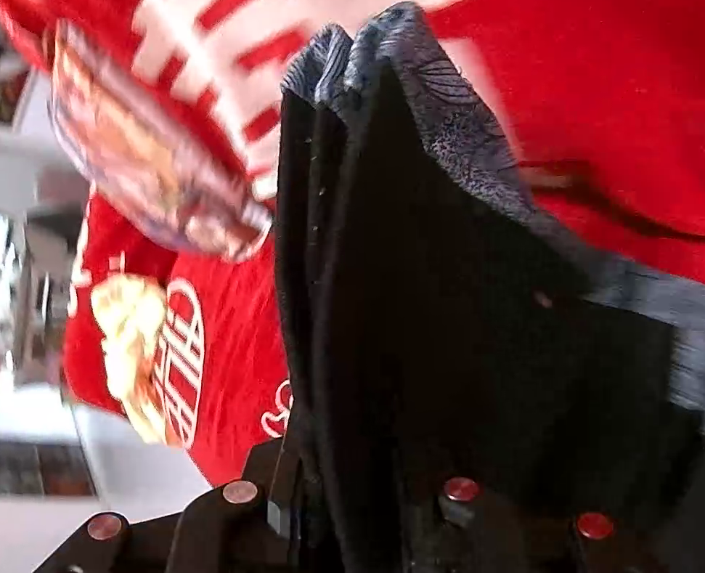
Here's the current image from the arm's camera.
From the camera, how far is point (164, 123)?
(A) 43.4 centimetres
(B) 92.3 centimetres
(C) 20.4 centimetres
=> (A)
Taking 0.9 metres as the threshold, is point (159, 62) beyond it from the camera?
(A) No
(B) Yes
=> (A)
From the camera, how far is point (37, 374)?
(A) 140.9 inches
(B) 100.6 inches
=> (B)
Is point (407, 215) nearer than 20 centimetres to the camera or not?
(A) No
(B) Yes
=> (B)
